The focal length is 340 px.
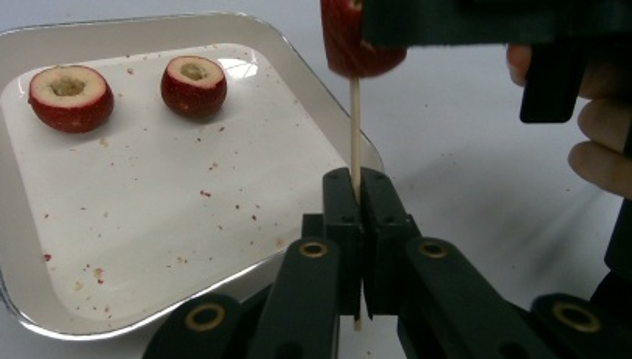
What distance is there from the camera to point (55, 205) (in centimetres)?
13.1

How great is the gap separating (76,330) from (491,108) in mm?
281

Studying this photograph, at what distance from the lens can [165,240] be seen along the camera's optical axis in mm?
134

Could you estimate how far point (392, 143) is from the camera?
0.677 ft

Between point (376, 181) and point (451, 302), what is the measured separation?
0.041 metres

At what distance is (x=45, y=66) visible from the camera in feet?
0.541

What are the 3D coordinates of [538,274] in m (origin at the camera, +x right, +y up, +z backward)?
(0.119, -0.051, -0.179)

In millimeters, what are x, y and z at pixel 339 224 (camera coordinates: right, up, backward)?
(5, -10, -73)

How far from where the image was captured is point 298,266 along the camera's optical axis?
0.063m

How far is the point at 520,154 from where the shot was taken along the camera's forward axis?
236 mm

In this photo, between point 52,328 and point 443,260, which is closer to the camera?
point 443,260

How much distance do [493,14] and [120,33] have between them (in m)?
0.183

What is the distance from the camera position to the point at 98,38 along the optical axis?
0.172 meters

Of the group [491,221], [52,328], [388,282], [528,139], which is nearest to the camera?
[388,282]

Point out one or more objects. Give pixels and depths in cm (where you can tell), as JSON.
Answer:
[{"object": "wooden skewer", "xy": [354, 126]}, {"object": "white tray", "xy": [36, 317], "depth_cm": 9.9}]

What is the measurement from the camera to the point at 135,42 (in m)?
0.183

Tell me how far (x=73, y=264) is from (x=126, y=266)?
0.017 m

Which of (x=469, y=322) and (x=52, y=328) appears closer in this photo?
(x=469, y=322)
